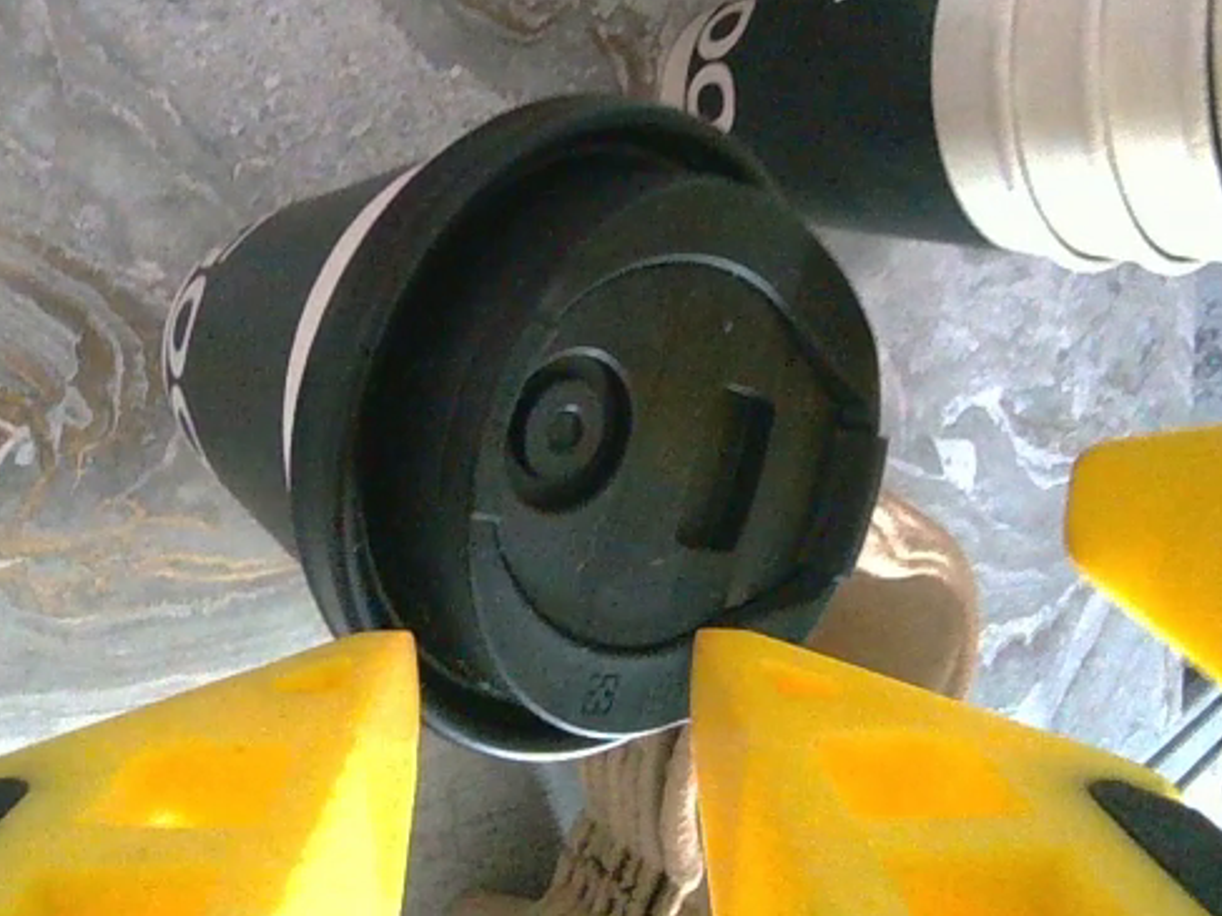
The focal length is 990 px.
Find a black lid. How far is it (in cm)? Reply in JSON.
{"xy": [608, 427], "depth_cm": 11.5}
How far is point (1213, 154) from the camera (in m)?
0.17
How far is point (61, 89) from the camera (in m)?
0.19
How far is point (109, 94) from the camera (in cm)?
19.5
